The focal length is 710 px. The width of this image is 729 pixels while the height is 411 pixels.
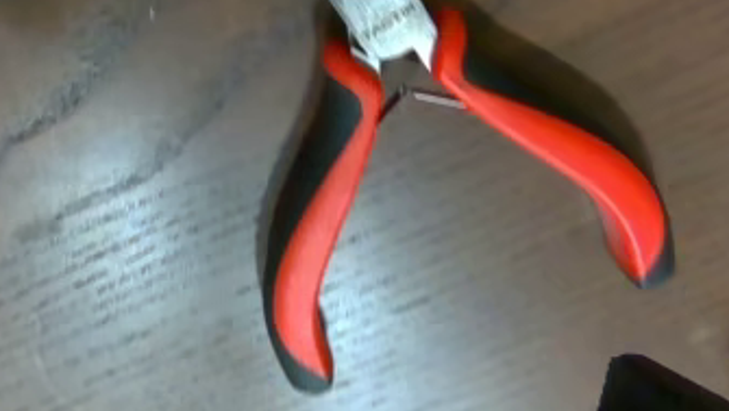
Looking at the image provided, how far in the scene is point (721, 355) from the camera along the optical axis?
0.196 metres

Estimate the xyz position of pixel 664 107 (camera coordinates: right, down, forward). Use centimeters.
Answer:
(6.0, -2.0, 15.2)

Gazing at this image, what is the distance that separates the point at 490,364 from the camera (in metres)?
0.184

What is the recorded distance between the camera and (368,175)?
14.8cm

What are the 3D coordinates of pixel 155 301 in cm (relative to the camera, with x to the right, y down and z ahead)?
(-4.7, 2.2, 15.6)

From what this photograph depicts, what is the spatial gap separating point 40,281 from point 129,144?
0.040m

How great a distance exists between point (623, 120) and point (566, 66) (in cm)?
1.9

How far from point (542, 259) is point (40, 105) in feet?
0.374

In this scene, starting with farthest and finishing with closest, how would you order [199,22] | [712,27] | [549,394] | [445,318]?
[549,394] → [445,318] → [712,27] → [199,22]

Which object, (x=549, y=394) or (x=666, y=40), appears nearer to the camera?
(x=666, y=40)

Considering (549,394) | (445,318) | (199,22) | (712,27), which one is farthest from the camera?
(549,394)

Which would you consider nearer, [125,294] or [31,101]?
[31,101]

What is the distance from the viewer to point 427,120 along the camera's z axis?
14.4 centimetres

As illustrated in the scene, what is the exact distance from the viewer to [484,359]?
0.184 m

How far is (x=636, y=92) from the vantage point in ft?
0.488

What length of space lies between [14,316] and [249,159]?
0.066m

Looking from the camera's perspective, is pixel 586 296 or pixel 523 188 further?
pixel 586 296

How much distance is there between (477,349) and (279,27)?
0.096 meters

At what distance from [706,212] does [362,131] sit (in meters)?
0.087

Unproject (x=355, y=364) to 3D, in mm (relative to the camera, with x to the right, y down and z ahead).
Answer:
(-3, 38, 177)

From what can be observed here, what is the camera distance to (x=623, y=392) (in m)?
0.097

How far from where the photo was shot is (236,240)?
0.151 meters

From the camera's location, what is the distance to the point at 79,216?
14.1 centimetres
